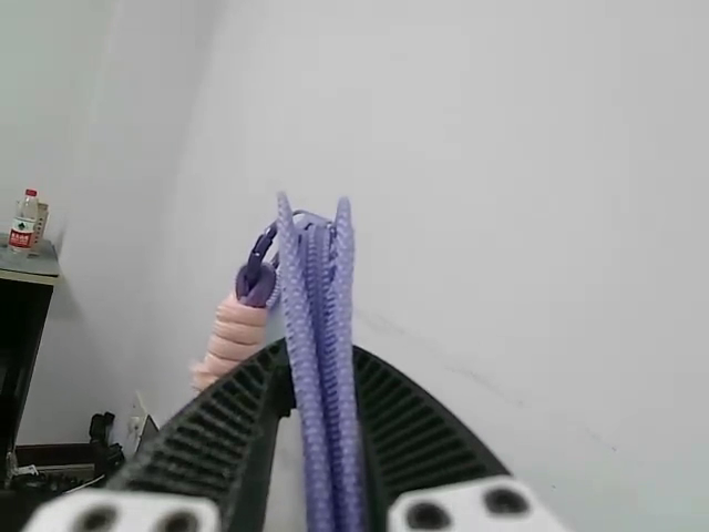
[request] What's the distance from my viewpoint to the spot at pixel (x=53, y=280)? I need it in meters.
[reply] I'd say 1.344m.
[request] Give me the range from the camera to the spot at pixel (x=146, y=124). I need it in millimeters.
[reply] Maybe 1395mm.
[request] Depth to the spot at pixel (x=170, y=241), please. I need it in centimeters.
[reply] It's roughly 131.4cm from the lens.
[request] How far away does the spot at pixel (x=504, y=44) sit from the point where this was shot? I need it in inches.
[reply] Looks like 23.7in.
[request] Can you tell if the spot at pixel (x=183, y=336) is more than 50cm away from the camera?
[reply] Yep
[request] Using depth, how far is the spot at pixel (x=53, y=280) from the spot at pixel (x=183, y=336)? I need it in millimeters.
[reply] roughly 458mm
